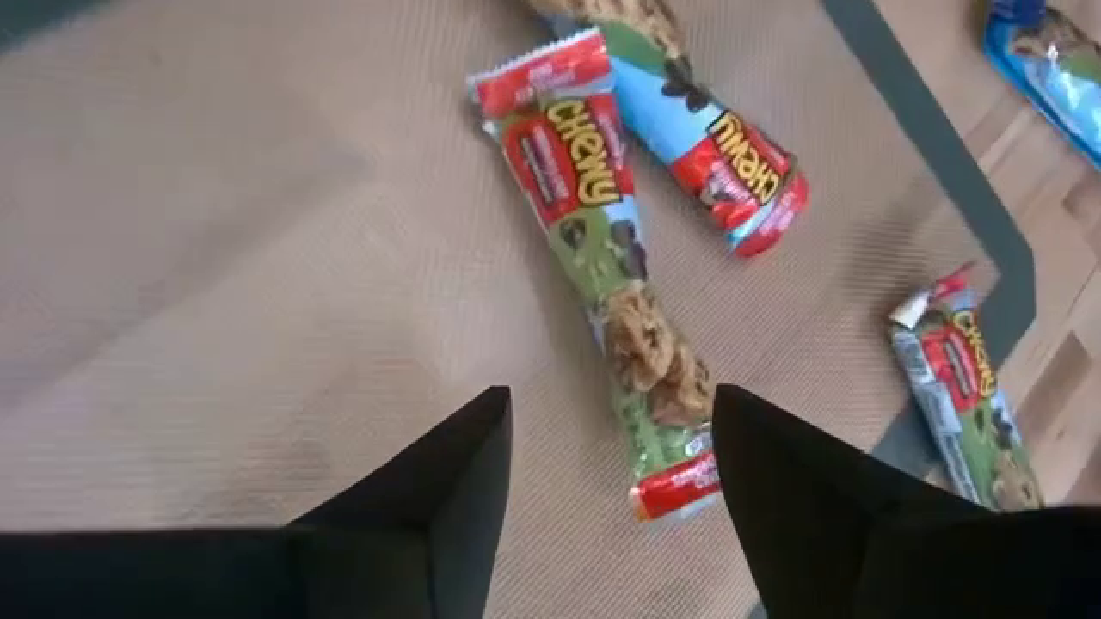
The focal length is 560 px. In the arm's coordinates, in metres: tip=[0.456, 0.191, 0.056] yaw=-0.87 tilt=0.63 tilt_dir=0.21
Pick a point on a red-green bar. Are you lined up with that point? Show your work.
Red-green bar: at (615, 274)
Where the gripper would land if lowered vertically: (533, 409)
Offset right in the image ≈ 0.013 m
Offset up in the image ≈ 0.034 m
Image right, in the arm's axes = (cos(yaw), sin(yaw)) = (cos(-0.87), sin(-0.87)) = (0.645, -0.764)
Image up, in the arm's axes = (-sin(yaw), cos(yaw)) = (0.764, 0.645)
Move = offset right × image right + offset up × image up = 0.013 × (0.645, -0.764) + 0.034 × (0.764, 0.645) = (0.034, 0.012) m
New position = tip + move = (0.456, 0.191) + (0.034, 0.012) = (0.490, 0.203) m
Length of the move = √(0.034² + 0.012²) = 0.036 m
Lined up (within 0.02 m)? 0.036 ≥ 0.02, so no
